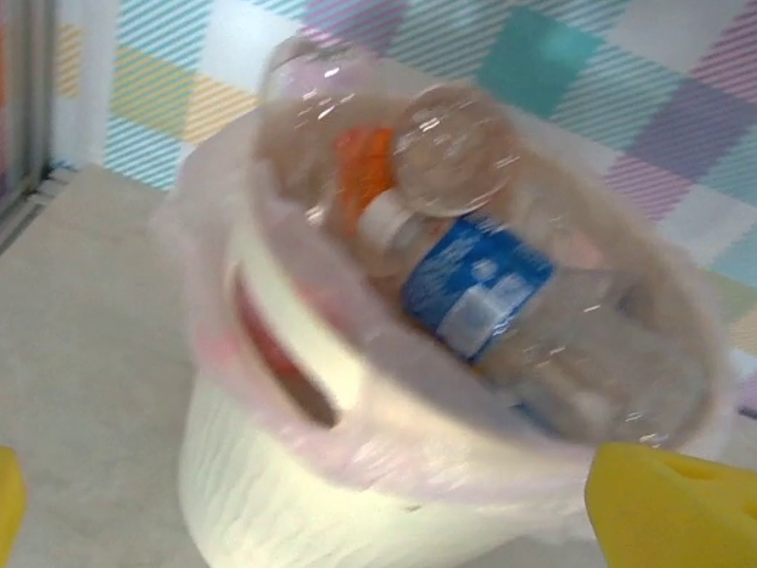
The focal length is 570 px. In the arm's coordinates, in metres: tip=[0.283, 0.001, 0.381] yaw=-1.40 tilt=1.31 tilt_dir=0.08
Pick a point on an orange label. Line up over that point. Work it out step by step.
Orange label: at (362, 148)
Spot straight below the gripper: below the picture
Error right in the picture ≈ 0.059 m
Error up in the picture ≈ 0.235 m
Picture right, in the arm's axes = (cos(yaw), sin(yaw)) = (cos(-1.40), sin(-1.40)) = (0.170, -0.985)
Picture up, in the arm's axes = (-sin(yaw), cos(yaw)) = (0.985, 0.170)
Move = error right × picture right + error up × picture up = 0.059 × (0.170, -0.985) + 0.235 × (0.985, 0.170) = (0.242, -0.018) m
Target = tip + move = (0.283, 0.001) + (0.242, -0.018) = (0.525, -0.017) m
Length of the move = √(0.242² + (-0.018)²) = 0.243 m
Lined up already (within 0.02 m)? 0.243 ≥ 0.02, so no
